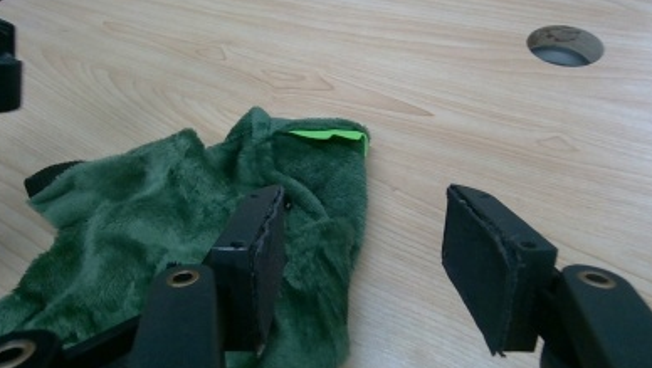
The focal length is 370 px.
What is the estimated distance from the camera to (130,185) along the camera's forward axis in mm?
199

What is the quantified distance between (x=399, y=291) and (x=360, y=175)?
2.36 inches

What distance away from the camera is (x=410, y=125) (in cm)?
23.0

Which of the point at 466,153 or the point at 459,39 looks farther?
the point at 459,39

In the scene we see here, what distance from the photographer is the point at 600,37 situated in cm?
25.8

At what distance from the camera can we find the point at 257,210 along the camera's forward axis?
8.8 centimetres

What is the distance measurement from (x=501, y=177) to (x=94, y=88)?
0.305 m

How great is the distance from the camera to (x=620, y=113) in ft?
0.706

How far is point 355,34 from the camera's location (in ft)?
0.970

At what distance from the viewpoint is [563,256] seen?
0.554ft

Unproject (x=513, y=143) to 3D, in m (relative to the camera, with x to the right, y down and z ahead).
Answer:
(0.110, -0.024, 0.211)

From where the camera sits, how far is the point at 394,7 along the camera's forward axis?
0.312 meters

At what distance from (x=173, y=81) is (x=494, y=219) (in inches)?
10.74

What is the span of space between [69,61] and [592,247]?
0.407 meters

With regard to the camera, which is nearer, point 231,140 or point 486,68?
point 231,140

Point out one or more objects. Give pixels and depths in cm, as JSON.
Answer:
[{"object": "tag", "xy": [328, 136], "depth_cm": 19.6}, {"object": "fleece", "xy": [147, 215], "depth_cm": 18.4}]

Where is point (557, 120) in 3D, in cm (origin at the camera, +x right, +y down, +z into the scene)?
(14.0, -3.9, 21.8)

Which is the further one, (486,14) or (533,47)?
(486,14)
